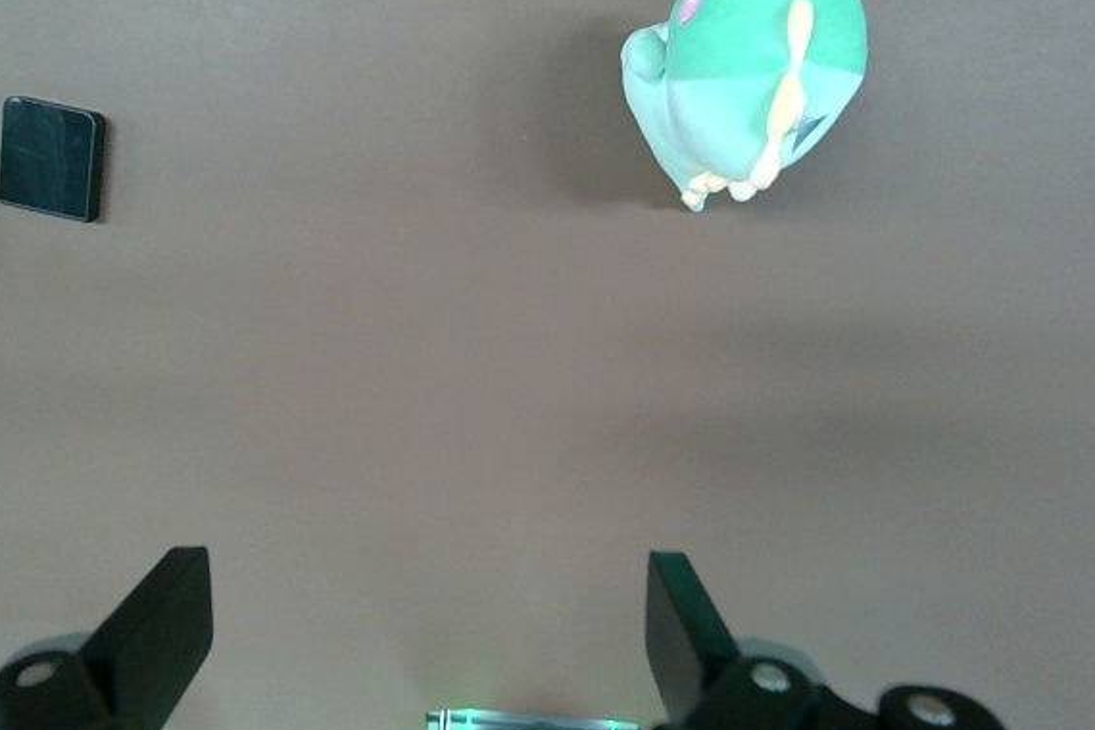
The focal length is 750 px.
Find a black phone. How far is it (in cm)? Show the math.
Location: (50, 166)
Opposite edges: (46, 212), (55, 103)
Apparent size = sqrt((55 - 46)**2 + (212 - 103)**2) = 109 px
True size ~ 8.4 cm
Distance from the camera = focal length * true size / apparent size = 750 * 8.4 / 109 = 57.8 cm
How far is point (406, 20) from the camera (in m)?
0.544
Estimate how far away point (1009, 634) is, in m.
0.622
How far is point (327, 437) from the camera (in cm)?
61.7
